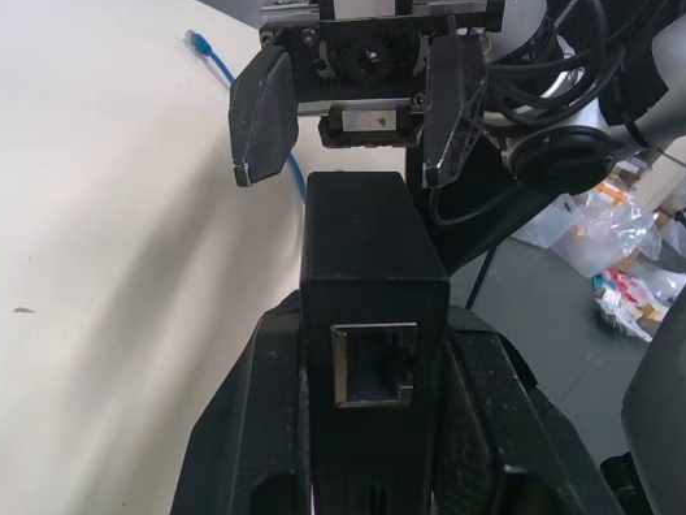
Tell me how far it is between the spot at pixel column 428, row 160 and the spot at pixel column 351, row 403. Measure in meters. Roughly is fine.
0.06 meters
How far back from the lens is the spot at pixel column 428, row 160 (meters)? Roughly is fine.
0.12 meters
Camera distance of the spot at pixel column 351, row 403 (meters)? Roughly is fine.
0.08 meters
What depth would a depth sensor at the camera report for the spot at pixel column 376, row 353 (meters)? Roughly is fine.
0.07 meters
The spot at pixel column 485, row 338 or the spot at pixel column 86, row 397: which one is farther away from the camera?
the spot at pixel column 86, row 397
